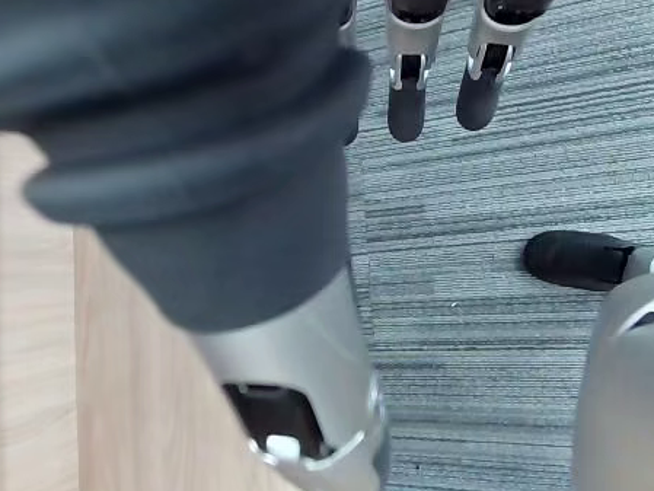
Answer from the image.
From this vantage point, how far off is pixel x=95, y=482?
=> 27.4 in
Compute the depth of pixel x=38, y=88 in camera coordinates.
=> 1.6 in
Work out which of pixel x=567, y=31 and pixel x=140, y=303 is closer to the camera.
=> Pixel x=567, y=31
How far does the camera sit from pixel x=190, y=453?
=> 25.1 in
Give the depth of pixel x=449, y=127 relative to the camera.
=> 23.0 in
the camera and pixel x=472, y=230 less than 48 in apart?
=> Yes
